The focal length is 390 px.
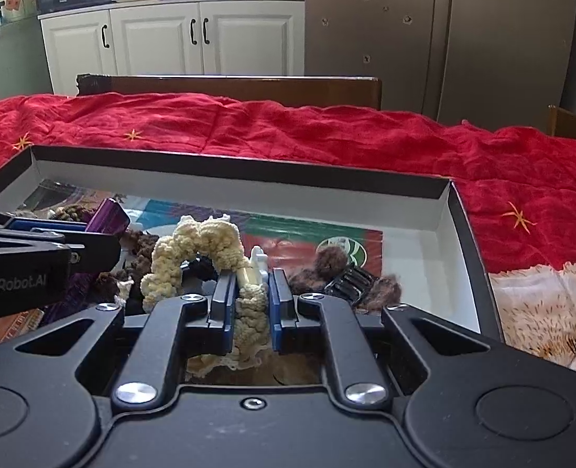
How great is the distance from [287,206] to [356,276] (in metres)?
0.09

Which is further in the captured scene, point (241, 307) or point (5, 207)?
point (5, 207)

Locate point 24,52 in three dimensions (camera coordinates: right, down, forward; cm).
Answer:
(-140.6, -93.7, 157.2)

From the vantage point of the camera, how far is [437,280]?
209 mm

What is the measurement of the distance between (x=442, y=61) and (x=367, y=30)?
10.06 inches

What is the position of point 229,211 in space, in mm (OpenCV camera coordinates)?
(-38, -15, 253)

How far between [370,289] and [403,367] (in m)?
0.10

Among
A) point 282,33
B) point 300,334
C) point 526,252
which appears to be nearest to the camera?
point 300,334

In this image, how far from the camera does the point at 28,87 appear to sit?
5.525 feet

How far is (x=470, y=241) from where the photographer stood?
7.53 inches

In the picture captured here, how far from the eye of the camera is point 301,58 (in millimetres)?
1466

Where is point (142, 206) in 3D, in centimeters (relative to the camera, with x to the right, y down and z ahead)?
(-9.9, -1.7, 25.5)

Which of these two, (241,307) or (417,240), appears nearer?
(241,307)

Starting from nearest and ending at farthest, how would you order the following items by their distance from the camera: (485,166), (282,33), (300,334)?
(300,334)
(485,166)
(282,33)

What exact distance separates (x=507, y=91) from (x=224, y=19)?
1120 mm

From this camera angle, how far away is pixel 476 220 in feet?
0.85

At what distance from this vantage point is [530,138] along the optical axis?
14.33 inches

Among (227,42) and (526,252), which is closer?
(526,252)

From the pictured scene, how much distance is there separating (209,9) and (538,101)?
4.292 feet

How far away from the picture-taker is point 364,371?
67 mm

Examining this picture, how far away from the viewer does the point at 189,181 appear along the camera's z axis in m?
0.26

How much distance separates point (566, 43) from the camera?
0.93m

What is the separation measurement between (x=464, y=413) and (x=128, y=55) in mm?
1866
